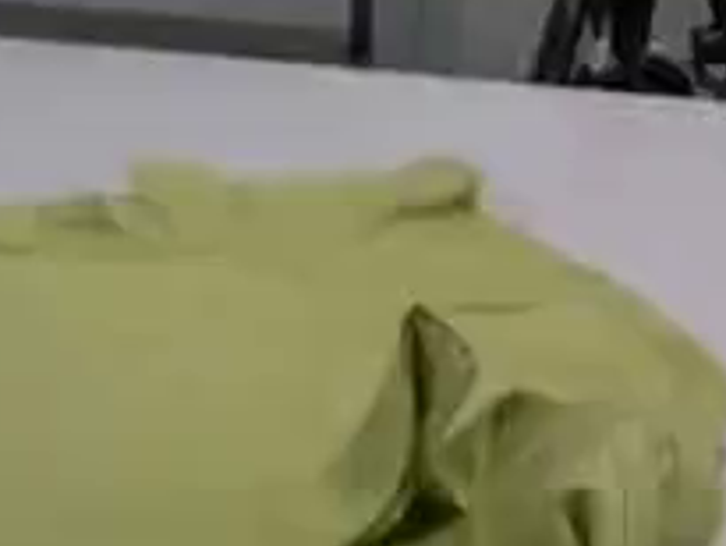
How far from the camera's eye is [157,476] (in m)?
0.331

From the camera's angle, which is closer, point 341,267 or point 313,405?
point 313,405

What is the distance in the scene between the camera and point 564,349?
0.361 meters

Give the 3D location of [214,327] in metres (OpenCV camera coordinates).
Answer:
(-0.047, 0.019, 0.402)

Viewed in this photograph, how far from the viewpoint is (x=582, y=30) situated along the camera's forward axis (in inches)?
48.07

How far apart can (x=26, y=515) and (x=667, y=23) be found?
4.536 ft

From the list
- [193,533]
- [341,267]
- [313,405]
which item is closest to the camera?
[193,533]

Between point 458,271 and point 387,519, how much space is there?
0.526ft

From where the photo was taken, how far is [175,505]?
1.046 feet

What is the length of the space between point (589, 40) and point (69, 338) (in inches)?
36.59

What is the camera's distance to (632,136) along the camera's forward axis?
0.624m

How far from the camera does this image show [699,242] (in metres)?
0.499

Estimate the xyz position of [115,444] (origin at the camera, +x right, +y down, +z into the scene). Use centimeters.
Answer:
(-6.8, 4.9, 34.5)

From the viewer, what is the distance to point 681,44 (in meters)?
1.534

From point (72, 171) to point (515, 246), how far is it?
21.1cm

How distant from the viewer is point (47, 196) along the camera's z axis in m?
0.529

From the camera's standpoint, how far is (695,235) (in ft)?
1.664

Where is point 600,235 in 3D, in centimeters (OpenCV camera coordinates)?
(10.4, -1.6, 50.5)

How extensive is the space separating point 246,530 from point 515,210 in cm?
26.2

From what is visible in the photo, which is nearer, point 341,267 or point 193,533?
point 193,533

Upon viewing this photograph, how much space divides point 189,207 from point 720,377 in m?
0.221

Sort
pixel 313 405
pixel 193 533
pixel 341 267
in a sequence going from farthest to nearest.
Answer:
pixel 341 267 > pixel 313 405 > pixel 193 533
